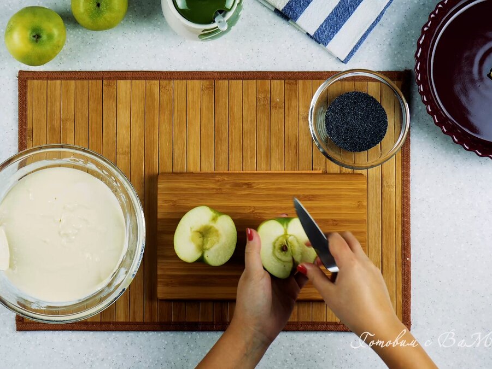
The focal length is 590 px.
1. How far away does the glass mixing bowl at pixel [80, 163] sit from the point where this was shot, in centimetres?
66
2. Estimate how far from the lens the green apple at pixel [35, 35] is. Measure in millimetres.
669
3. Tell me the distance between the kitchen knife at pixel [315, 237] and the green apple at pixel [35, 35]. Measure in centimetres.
39
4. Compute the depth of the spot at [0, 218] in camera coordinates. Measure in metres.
0.63
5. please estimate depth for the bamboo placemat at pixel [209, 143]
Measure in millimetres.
722
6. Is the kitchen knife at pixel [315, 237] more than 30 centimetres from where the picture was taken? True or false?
true
